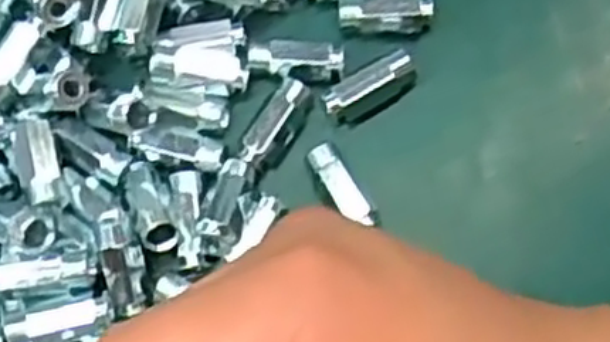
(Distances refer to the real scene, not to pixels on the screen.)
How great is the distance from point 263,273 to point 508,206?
10.2 cm

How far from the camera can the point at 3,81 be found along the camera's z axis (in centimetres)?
26.9

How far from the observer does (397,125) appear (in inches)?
10.92

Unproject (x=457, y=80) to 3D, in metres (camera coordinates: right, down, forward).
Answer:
(0.045, -0.027, 0.278)

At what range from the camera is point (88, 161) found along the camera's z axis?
0.895 ft

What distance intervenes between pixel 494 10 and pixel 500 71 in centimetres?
1.8

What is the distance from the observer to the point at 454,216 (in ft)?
0.88

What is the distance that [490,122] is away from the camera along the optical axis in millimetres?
275

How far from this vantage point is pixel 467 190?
0.27m

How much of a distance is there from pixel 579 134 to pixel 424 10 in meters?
0.06

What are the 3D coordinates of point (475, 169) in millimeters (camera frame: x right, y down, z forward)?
(49, 0, 272)

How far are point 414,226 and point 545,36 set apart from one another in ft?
0.23

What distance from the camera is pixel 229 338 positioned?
0.18 m

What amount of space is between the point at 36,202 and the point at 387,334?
0.12 metres

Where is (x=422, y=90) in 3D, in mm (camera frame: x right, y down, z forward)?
(34, -24, 279)

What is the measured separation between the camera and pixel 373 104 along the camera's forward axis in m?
0.27

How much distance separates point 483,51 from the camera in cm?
27.9
